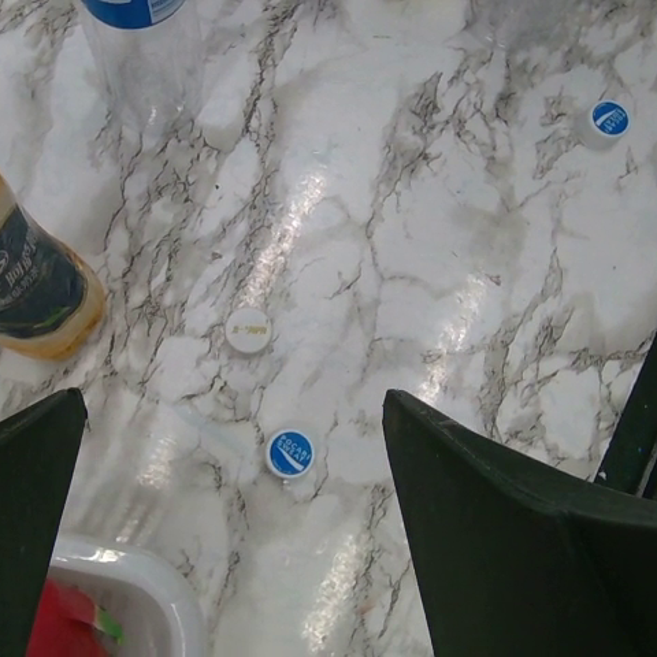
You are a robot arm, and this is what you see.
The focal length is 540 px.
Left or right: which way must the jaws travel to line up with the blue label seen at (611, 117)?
Right
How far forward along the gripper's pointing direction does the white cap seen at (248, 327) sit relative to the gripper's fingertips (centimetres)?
13.2 cm
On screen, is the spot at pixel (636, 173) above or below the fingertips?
Above
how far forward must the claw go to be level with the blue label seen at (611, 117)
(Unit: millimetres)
261 mm
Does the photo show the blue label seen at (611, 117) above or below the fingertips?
Above
